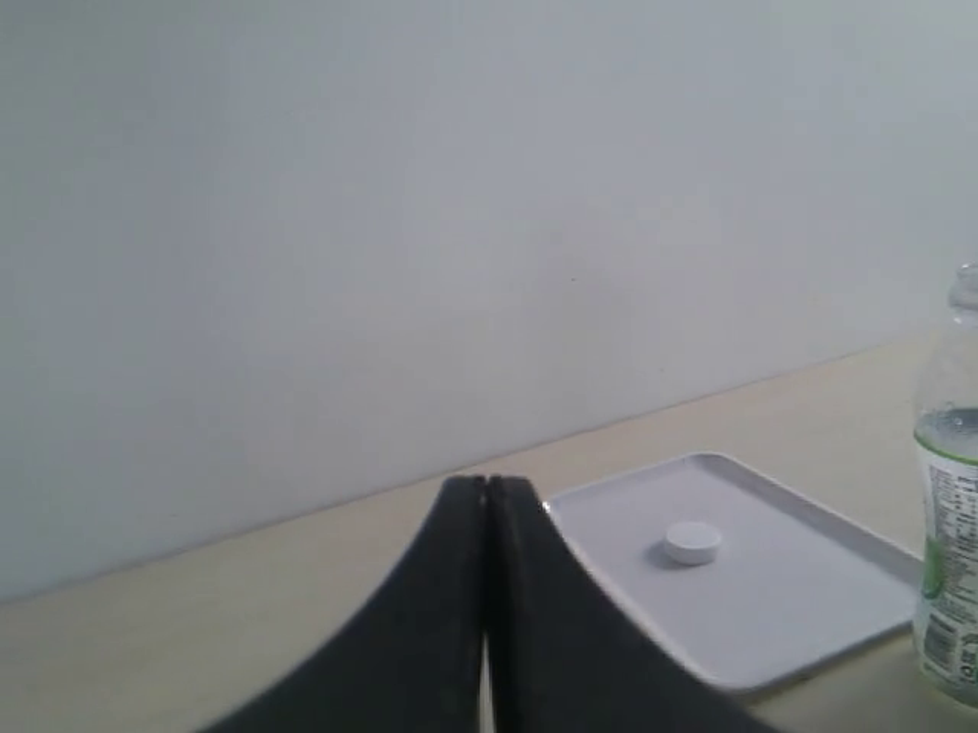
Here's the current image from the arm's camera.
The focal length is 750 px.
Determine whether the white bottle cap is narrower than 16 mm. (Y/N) N
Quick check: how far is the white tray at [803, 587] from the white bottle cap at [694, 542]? 79 mm
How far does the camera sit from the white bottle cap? 559 mm
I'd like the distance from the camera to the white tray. 509 mm
